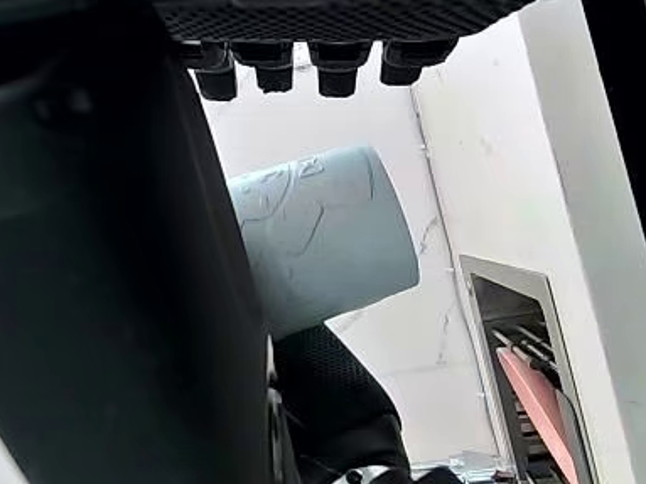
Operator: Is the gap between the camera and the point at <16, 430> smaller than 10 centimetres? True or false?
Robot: true
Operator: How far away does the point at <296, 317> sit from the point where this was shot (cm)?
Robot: Depth: 23.1 centimetres.
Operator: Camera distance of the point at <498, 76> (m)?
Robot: I'd say 0.414 metres.
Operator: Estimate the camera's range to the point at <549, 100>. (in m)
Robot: Roughly 0.333 metres.
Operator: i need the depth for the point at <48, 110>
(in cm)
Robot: 4.6 centimetres.
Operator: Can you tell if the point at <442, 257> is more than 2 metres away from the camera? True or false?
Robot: false
